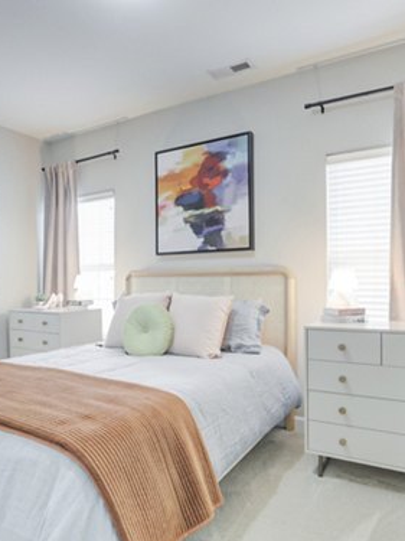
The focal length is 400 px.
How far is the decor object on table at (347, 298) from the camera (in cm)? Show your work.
Edges: (344, 267), (344, 323)
Actual span ~ 33.5 cm
Apparent span = 323 - 267 = 56 px
Depth = focal length * actual span / apparent span = 400 * 33.5 / 56 = 239.3 cm
